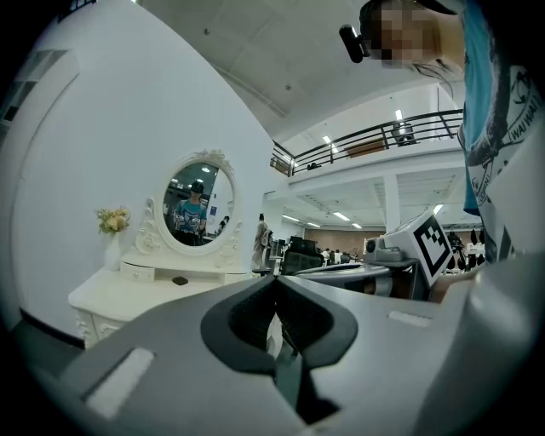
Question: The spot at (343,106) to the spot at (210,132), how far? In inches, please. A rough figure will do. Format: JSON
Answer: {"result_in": 161}

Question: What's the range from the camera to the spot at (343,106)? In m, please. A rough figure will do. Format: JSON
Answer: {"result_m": 2.77}

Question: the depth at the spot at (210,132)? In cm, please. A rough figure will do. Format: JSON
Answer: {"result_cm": 77}

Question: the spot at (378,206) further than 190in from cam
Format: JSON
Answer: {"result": false}

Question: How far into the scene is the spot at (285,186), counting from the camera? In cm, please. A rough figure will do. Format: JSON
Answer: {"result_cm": 358}

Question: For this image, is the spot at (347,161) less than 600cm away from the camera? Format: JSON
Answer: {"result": true}

